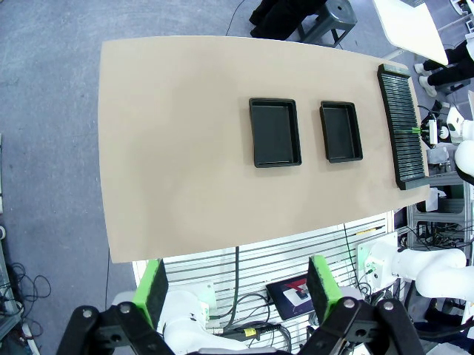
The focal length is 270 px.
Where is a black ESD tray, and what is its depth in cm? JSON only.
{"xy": [274, 120], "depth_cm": 73.5}
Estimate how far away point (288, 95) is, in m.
0.754
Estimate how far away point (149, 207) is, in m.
0.634
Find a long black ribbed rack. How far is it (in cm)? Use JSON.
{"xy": [398, 105], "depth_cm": 87.0}
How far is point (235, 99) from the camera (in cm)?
70.6
